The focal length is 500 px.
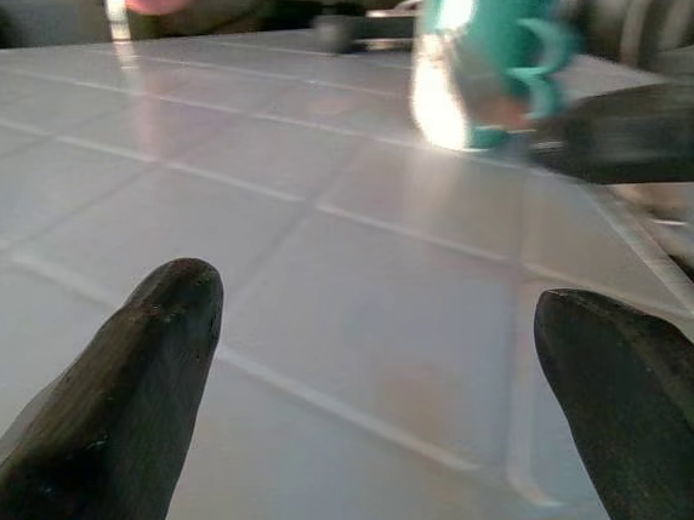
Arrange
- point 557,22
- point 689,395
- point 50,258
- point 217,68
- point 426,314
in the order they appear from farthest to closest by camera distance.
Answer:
point 217,68 > point 557,22 > point 50,258 > point 426,314 > point 689,395

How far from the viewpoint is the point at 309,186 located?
275 mm

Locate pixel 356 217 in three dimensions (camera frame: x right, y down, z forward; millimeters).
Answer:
(4, -21, 245)

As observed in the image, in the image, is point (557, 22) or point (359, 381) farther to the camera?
point (557, 22)

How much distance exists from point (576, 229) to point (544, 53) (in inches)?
3.95

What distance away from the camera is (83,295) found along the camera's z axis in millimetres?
190

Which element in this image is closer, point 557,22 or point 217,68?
point 557,22

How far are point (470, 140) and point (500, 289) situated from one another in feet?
0.46

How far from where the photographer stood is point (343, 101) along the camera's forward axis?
1.354 ft

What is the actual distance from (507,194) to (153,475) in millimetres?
241

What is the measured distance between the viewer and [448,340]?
6.79 inches

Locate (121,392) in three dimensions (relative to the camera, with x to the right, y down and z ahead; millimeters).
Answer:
(-28, 17, 61)

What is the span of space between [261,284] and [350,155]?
5.62 inches

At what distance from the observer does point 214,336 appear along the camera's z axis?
100mm

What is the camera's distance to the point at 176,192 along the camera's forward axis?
0.27 metres

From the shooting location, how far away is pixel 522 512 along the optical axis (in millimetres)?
121

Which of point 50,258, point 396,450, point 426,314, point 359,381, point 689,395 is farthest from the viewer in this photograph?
point 50,258

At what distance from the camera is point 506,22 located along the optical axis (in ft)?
0.86

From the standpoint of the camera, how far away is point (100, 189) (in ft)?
0.88

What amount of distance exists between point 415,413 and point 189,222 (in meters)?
0.15

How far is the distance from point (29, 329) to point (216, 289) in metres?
0.12

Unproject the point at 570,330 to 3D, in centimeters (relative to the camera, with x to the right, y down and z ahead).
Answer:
(4.1, 1.3, 8.9)

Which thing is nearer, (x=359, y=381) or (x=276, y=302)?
(x=359, y=381)
